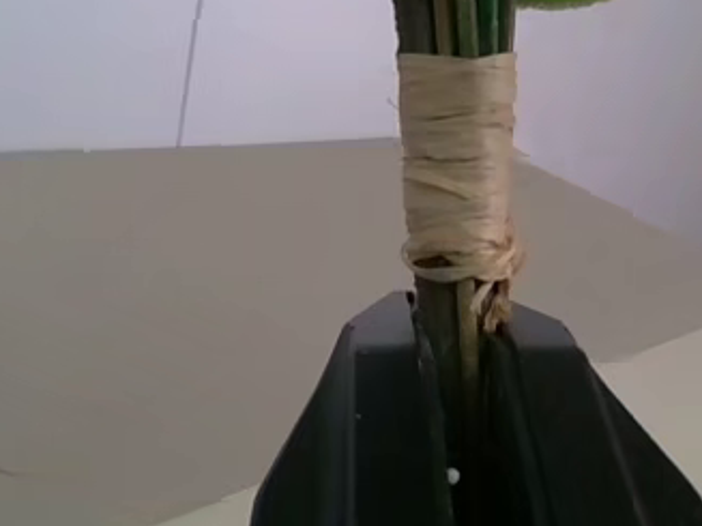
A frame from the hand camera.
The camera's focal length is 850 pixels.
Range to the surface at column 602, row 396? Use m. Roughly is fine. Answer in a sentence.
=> From where the picture was taken, the surface at column 602, row 396 is about 0.08 m away.
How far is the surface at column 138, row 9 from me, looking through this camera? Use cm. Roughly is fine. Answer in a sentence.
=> In camera coordinates, the surface at column 138, row 9 has a depth of 63 cm.
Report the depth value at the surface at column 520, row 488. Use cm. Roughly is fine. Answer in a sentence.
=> Along the camera's viewing axis, the surface at column 520, row 488 is 7 cm out.
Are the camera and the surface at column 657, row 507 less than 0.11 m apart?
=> Yes
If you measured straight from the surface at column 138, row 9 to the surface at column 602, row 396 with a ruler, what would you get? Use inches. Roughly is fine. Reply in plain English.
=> Straight-line distance, the surface at column 138, row 9 to the surface at column 602, row 396: 24 in.
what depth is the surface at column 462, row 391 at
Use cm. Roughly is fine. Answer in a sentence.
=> The surface at column 462, row 391 lies at roughly 8 cm from the camera.
